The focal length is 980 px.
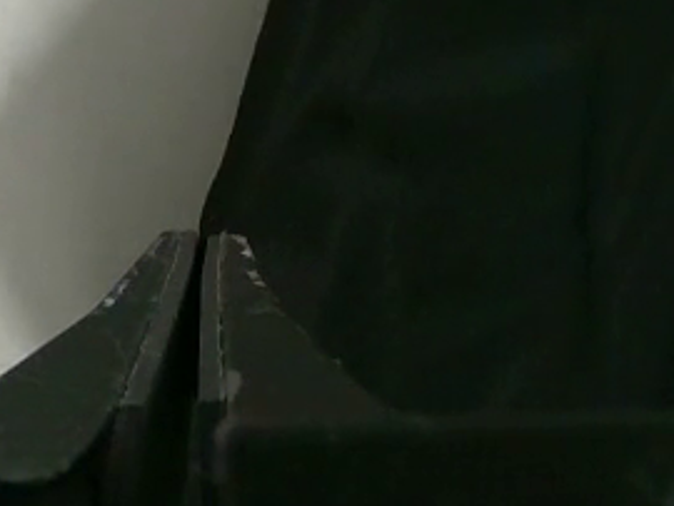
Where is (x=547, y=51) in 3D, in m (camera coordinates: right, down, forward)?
(0.075, -0.073, 0.352)

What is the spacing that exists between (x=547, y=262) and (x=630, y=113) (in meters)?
0.072

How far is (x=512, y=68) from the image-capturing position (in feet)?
1.122

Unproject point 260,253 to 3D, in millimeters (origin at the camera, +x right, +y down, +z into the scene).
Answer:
(-22, 0, 283)

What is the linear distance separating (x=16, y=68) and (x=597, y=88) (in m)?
0.222

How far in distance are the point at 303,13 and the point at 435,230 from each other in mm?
85

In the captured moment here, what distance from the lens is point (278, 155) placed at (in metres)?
0.285

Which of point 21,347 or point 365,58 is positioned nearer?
point 21,347

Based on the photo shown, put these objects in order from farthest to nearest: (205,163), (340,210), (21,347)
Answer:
(340,210)
(205,163)
(21,347)

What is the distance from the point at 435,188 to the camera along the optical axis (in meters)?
0.323

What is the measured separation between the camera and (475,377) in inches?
13.32

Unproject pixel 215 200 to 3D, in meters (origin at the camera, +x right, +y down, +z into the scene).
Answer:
(-0.034, -0.015, 0.274)

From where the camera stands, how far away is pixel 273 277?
286mm

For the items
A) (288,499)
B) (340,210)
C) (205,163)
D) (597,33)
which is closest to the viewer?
(288,499)

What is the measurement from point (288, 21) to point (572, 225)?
5.54 inches

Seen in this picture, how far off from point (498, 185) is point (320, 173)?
2.95 inches

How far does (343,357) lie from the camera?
303mm

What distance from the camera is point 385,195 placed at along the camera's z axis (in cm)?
31.1

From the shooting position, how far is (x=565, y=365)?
36.7 cm

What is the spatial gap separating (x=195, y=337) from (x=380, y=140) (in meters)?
0.199

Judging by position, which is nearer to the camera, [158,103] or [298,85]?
[158,103]

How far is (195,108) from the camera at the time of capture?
269mm
